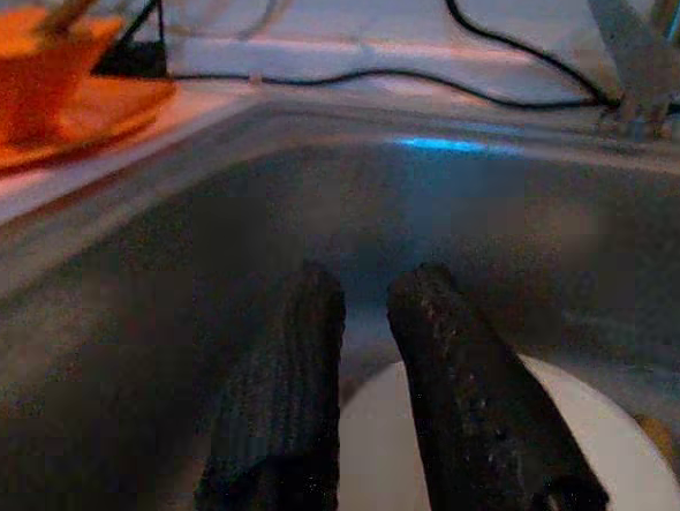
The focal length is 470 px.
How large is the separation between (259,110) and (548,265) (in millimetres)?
228

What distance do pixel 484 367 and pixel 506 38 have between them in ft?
1.052

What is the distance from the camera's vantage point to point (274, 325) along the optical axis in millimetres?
75

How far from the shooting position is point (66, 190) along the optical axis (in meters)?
0.223

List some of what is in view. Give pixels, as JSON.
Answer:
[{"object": "white plate", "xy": [617, 485]}]

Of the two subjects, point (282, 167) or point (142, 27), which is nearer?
point (282, 167)

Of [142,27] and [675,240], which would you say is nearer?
[675,240]

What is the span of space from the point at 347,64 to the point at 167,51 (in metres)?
0.171

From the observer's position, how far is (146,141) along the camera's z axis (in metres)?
0.280

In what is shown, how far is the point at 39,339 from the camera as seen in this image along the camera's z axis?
0.171 m

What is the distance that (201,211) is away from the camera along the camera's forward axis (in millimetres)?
247

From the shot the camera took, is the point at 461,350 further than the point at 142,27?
No

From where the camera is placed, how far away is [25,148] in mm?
248

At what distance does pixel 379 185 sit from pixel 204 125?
125 mm

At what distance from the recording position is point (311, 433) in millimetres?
61

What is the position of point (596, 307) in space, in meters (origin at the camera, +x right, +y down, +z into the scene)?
(0.172, 0.035, 0.310)

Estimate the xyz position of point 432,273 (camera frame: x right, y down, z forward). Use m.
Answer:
(0.018, 0.004, 0.092)

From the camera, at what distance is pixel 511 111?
1.062ft
